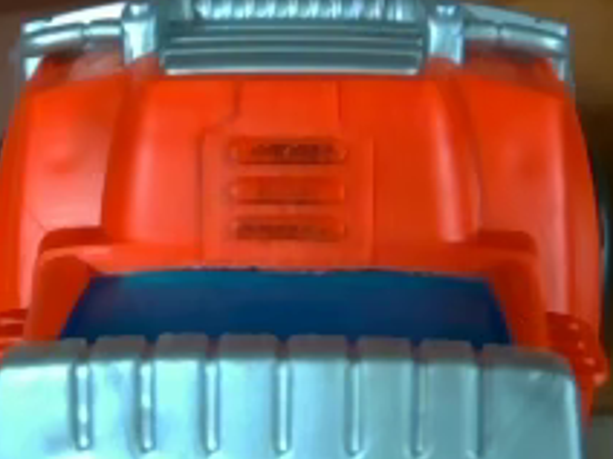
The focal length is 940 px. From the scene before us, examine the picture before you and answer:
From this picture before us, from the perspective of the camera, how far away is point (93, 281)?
3.05 inches

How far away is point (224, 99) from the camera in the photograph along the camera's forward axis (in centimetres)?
8.0

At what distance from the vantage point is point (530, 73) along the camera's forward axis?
8.7 centimetres

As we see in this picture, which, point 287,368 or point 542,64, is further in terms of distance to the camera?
point 542,64

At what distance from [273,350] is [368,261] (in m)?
0.013

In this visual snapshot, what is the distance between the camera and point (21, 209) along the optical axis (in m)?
0.083

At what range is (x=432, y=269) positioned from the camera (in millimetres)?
78

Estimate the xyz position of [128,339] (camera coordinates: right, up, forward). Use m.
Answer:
(-0.013, -0.008, 0.070)

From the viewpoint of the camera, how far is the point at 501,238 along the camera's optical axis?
0.263 feet

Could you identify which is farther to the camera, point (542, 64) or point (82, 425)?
point (542, 64)

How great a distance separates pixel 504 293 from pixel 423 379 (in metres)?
0.015

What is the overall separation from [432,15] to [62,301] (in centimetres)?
4.2

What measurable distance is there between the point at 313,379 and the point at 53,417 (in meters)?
0.019

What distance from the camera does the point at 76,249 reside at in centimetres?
7.9

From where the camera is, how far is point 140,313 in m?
0.074

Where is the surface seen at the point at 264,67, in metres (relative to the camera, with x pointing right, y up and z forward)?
(-0.004, 0.014, 0.083)

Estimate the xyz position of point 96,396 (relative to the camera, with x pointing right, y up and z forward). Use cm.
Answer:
(-1.5, -1.2, 6.7)

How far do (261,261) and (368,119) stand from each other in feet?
0.050

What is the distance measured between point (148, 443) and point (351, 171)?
0.028 meters

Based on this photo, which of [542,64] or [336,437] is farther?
[542,64]

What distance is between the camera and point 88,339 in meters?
0.073
